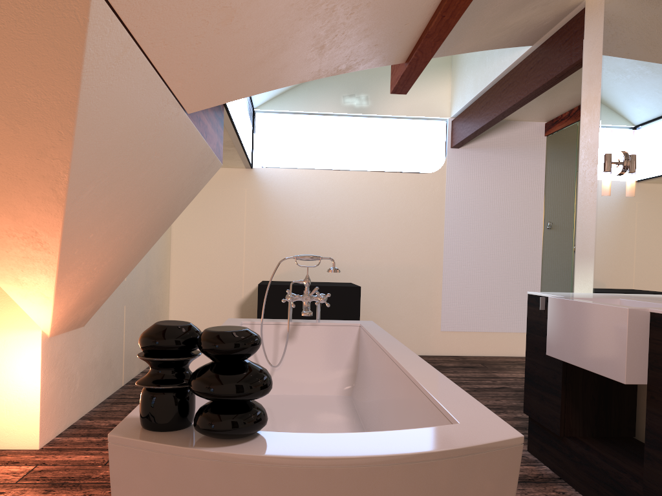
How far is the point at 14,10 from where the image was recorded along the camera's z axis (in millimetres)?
1258

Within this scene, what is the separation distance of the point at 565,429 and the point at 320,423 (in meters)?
1.15

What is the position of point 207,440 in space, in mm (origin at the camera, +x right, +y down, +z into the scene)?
(-228, 313, 1057)

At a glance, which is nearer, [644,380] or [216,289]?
[644,380]

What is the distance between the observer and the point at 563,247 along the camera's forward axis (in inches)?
222

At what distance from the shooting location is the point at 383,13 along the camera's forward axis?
226cm

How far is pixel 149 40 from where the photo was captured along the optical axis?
1.56m

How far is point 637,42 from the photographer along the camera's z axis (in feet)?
9.05

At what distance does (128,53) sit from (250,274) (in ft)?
14.5

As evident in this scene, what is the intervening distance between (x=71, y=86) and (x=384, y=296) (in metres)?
4.78

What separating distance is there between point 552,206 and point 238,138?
11.0ft

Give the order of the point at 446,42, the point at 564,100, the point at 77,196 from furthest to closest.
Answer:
1. the point at 564,100
2. the point at 446,42
3. the point at 77,196

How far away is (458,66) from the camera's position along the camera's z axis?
5.85 metres

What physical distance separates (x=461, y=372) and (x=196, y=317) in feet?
8.85

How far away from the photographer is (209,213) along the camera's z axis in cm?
587

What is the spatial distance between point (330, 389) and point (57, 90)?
78.2 inches

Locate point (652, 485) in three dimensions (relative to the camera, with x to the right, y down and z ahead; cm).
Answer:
(111, 74, 198)

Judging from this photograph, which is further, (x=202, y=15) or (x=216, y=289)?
(x=216, y=289)

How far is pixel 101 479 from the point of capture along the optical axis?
2.53 meters

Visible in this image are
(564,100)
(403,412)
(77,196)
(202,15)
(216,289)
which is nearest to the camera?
(202,15)

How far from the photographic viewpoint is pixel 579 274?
3.24 metres

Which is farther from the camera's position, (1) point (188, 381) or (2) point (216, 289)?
(2) point (216, 289)

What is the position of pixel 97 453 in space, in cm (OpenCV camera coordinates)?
(-116, 91, 286)
